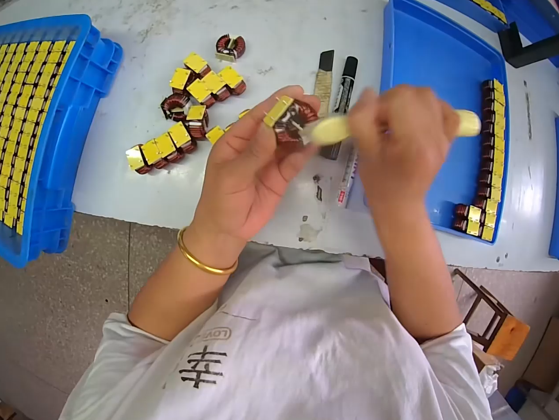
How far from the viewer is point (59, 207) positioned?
0.27 meters

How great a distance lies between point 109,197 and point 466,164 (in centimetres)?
50.7

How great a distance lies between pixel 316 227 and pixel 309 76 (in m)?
0.19

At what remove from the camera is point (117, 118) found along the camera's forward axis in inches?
11.96

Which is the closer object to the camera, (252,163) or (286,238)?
(252,163)

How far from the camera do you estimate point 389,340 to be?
0.21 metres

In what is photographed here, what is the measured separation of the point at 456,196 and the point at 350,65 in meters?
0.23

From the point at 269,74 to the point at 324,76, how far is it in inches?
2.72

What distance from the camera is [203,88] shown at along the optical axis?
0.27 metres

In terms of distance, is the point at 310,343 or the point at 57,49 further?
the point at 57,49

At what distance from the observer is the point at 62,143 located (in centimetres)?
23.1

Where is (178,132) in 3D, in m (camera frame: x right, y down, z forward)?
(-0.109, -0.086, 0.275)

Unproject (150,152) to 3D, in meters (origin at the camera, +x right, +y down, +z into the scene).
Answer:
(-0.143, -0.065, 0.276)

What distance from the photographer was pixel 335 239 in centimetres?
33.2

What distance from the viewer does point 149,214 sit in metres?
0.32

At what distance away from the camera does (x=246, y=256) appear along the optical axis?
1.279ft

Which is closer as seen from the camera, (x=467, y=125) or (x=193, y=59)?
(x=467, y=125)

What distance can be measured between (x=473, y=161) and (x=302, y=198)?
0.27 metres

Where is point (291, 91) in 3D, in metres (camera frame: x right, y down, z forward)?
(0.010, -0.087, 0.186)

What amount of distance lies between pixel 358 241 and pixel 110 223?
107.3 cm

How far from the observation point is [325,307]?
10.36 inches
